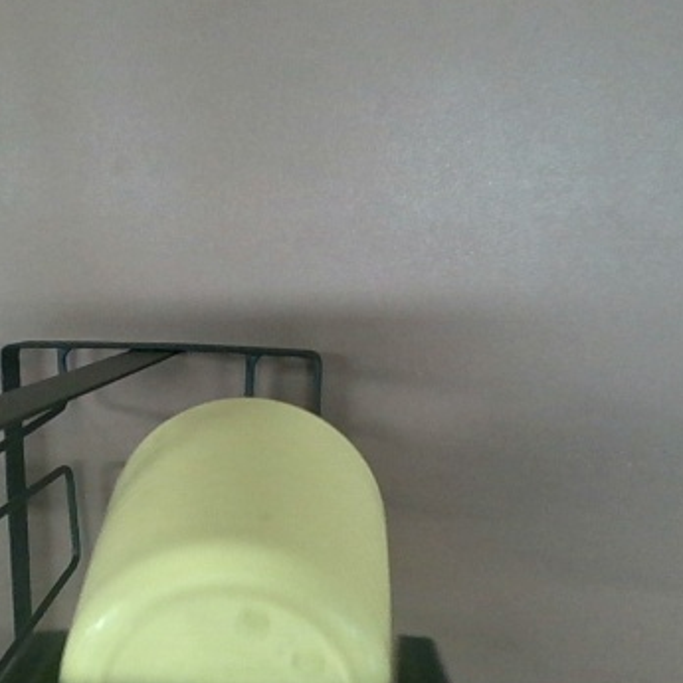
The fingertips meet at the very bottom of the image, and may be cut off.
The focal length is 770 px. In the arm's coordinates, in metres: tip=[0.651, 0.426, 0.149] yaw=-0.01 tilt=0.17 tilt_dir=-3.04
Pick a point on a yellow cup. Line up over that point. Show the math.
Yellow cup: pixel (226, 626)
Going straight down, the gripper lands at: (237, 669)
Gap right in the picture ≈ 0.005 m
Gap up in the picture ≈ 0.022 m
Picture right, in the arm's axes = (cos(yaw), sin(yaw)) = (cos(-0.01), sin(-0.01)) = (1.000, -0.010)
Picture up, in the arm's axes = (-sin(yaw), cos(yaw)) = (0.010, 1.000)
Move = gap right × picture right + gap up × picture up = 0.005 × (1.000, -0.010) + 0.022 × (0.010, 1.000) = (0.005, 0.022) m
New position = tip + move = (0.651, 0.426) + (0.005, 0.022) = (0.656, 0.448) m
Length of the move = √(0.005² + 0.022²) = 0.023 m
Lined up already (within 0.02 m)? 0.023 ≥ 0.02, so no
